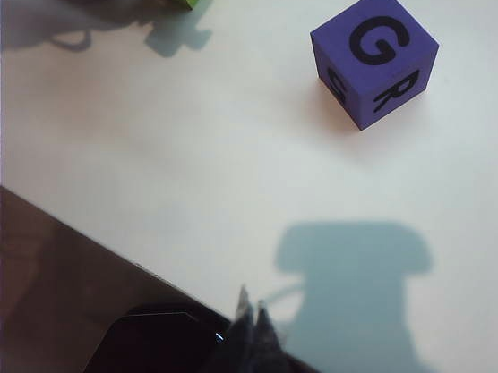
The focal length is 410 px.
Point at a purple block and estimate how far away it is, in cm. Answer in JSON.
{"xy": [374, 55], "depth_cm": 21.9}
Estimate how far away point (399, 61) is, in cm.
21.5
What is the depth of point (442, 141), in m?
0.248
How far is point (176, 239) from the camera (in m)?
0.255
